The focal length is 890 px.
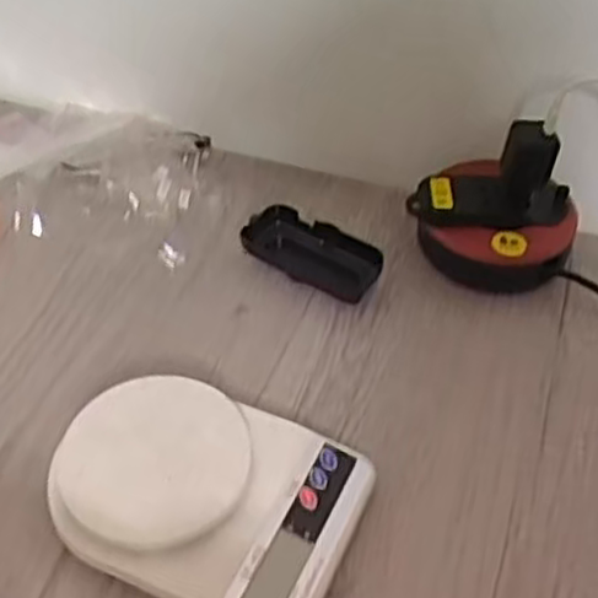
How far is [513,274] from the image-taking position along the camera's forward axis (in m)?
0.66

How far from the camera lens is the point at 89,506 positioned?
0.51m

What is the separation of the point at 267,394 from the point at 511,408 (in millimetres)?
164

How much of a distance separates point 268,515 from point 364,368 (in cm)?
14.0

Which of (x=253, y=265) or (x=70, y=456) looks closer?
(x=70, y=456)

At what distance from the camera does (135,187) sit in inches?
27.58

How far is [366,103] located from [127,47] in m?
0.21

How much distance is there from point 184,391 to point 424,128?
31.1 centimetres

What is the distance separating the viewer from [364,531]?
1.743 ft

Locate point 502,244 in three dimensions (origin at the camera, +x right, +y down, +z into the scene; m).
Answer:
(0.150, -0.040, 0.651)

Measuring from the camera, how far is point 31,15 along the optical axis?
78.3 cm

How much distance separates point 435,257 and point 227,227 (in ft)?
0.57

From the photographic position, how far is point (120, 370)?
61.6 centimetres

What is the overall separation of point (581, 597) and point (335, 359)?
0.721ft

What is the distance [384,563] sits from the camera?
0.52 m

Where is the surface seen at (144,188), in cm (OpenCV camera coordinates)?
(-12.2, -8.7, 70.3)

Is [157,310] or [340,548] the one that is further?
[157,310]

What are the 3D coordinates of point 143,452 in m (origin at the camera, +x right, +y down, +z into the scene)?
(-0.092, 0.091, 0.537)

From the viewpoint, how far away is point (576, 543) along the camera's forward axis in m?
0.53

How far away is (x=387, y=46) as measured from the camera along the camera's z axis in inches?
25.02

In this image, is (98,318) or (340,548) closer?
(340,548)
